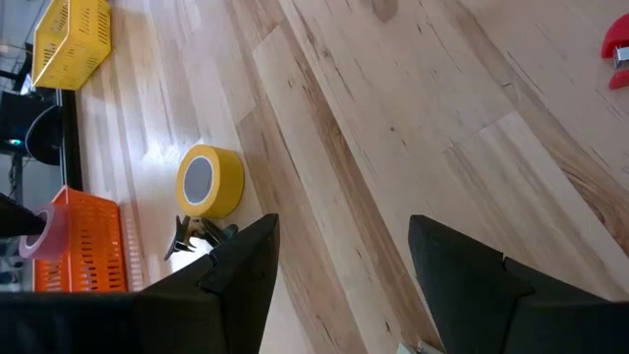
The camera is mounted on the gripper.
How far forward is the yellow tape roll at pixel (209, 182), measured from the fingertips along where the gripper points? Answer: 14.3 centimeters
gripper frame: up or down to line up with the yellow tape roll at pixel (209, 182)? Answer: down
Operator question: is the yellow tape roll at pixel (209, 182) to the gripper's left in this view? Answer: yes
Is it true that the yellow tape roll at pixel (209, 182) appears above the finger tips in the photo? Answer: yes
